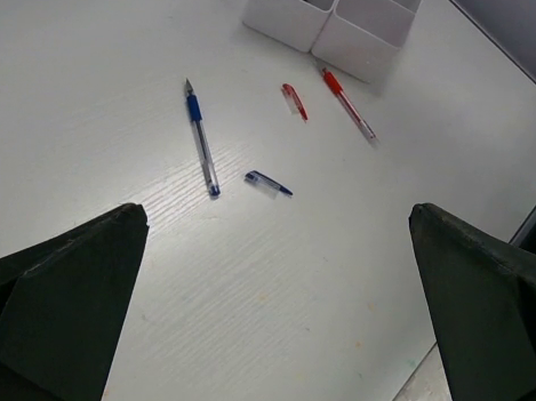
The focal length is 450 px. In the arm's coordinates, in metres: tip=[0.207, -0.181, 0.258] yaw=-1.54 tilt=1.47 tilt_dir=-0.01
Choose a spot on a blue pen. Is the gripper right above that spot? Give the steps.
Blue pen: pixel (208, 168)
Spot straight below the gripper: (182, 347)
Offset right in the picture ≈ 0.004 m
Offset up in the picture ≈ 0.162 m
Picture right, in the arm's axes = (cos(yaw), sin(yaw)) = (cos(-1.54), sin(-1.54)) = (0.031, -1.000)
Picture up, in the arm's axes = (-sin(yaw), cos(yaw)) = (1.000, 0.031)
Move = offset right * picture right + offset up * picture up = 0.004 * (0.031, -1.000) + 0.162 * (1.000, 0.031) = (0.162, 0.001) m
Goal = tip + move = (0.207, -0.181) + (0.162, 0.001) = (0.369, -0.180) m
Length of the move = sqrt(0.162^2 + 0.001^2) = 0.162 m
Lined up (within 0.02 m)? 0.162 >= 0.02, so no
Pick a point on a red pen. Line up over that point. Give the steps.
Red pen: pixel (328, 75)
Spot straight below the gripper: (182, 347)
Offset right in the picture ≈ 0.135 m
Offset up in the picture ≈ 0.317 m
Picture right, in the arm's axes = (cos(yaw), sin(yaw)) = (cos(-1.54), sin(-1.54)) = (0.031, -1.000)
Picture up, in the arm's axes = (-sin(yaw), cos(yaw)) = (1.000, 0.031)
Move = offset right * picture right + offset up * picture up = 0.135 * (0.031, -1.000) + 0.317 * (1.000, 0.031) = (0.321, -0.125) m
Goal = tip + move = (0.207, -0.181) + (0.321, -0.125) = (0.528, -0.306) m
Length of the move = sqrt(0.321^2 + (-0.125)^2) = 0.344 m
Lined up before the move (within 0.02 m)? 0.344 >= 0.02, so no
